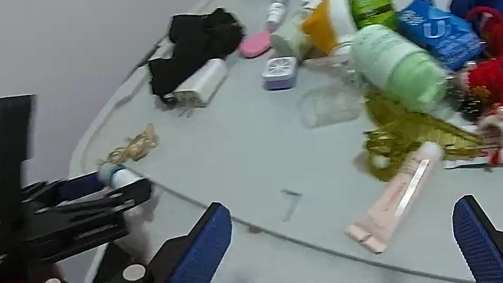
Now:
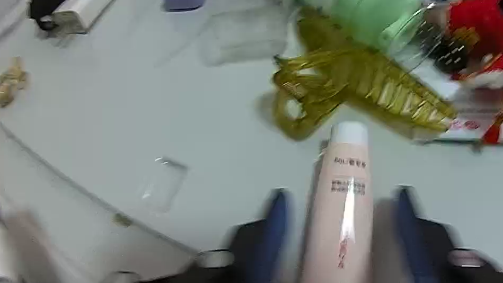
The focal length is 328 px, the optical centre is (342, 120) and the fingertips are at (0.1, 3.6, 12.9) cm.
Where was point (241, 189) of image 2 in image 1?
[340, 205]
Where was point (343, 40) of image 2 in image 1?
[402, 111]
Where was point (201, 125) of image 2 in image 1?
[308, 168]
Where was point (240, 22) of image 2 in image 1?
[326, 97]
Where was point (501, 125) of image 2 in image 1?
[500, 152]
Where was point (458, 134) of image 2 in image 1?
[474, 161]
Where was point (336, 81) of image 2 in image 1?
[405, 139]
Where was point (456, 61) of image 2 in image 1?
[475, 111]
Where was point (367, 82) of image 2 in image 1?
[423, 135]
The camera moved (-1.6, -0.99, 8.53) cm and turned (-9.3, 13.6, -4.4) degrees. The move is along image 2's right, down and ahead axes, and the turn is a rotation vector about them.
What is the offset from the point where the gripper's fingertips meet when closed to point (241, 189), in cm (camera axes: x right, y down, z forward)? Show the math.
Match in image 1: (340, 205)
Lens distortion: small
With the camera's turn undone = (340, 205) rotated by (9.3, -13.6, 4.4) degrees = (257, 148)
Disparity in y = 148 − 189 = -41 px
Pixels from centre = 148 − 120 = 28 px
Depth = (focal length × move down − pixels from centre × move ahead) ÷ disparity = (328 × (-0.99) − 28 × 8.53) ÷ (-41) = (-324.72 − 238.84) ÷ (-41) = -563.56 ÷ (-41) = 13.7 cm
Right of the camera ≈ -4.5 cm
Down from the camera ≈ 3.1 cm
Offset = (right, down, depth) − fingertips = (-4.5, 3.1, 13.7) − (0.1, 3.6, 12.9) = (-4.6, -0.5, 0.8) cm
Between the fingers? maybe
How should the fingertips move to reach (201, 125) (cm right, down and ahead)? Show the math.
Match in image 1: (308, 168)
Lens distortion: too large to triangulate
Depth by eye ≈ 15.0 cm
Right of the camera ≈ -6.9 cm
Down from the camera ≈ 0.3 cm
Offset = (right, down, depth) − fingertips = (-6.9, 0.3, 15.0) − (0.1, 3.6, 12.9) = (-7.0, -3.3, 2.1) cm
Between the fingers? no
